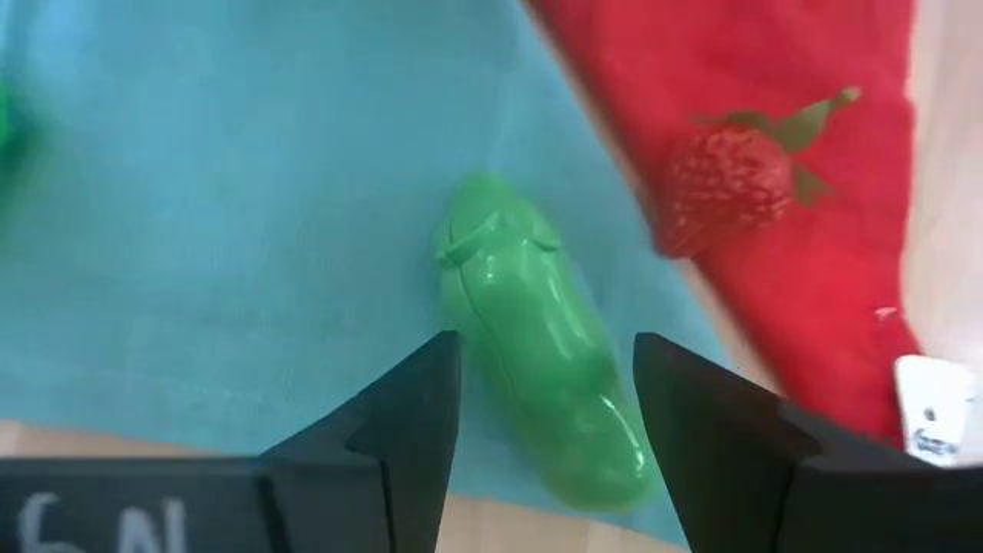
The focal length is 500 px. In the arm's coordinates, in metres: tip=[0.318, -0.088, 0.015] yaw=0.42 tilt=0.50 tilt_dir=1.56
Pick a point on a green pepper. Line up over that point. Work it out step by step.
Green pepper: pixel (541, 361)
Going straight down, the gripper lands at: (534, 357)
Offset right in the image ≈ 0.002 m
Offset up in the image ≈ -0.001 m
Image right, in the arm's axes = (cos(yaw), sin(yaw)) = (cos(0.42), sin(0.42)) = (0.913, 0.408)
Image up, in the arm's axes = (-sin(yaw), cos(yaw)) = (-0.408, 0.913)
Move = offset right * image right + offset up * image up = 0.002 * (0.913, 0.408) + (-0.001) * (-0.408, 0.913) = (0.002, 0.000) m
Target = tip + move = (0.318, -0.088) + (0.002, 0.000) = (0.320, -0.088) m
Length of the move = sqrt(0.002^2 + 0.000^2) = 0.002 m
Already lined up (within 0.02 m)? 0.002 < 0.02, so yes
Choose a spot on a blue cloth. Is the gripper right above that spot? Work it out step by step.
Blue cloth: pixel (231, 231)
Going straight down, the gripper lands at: (534, 357)
Offset right in the image ≈ -0.069 m
Offset up in the image ≈ 0.030 m
Image right, in the arm's axes = (cos(yaw), sin(yaw)) = (cos(0.42), sin(0.42)) = (0.913, 0.408)
Image up, in the arm's axes = (-sin(yaw), cos(yaw)) = (-0.408, 0.913)
Move = offset right * image right + offset up * image up = -0.069 * (0.913, 0.408) + 0.030 * (-0.408, 0.913) = (-0.075, -0.001) m
Target = tip + move = (0.318, -0.088) + (-0.075, -0.001) = (0.243, -0.089) m
Length of the move = sqrt((-0.075)^2 + (-0.001)^2) = 0.075 m
Lined up (within 0.02 m)? 0.075 >= 0.02, so no
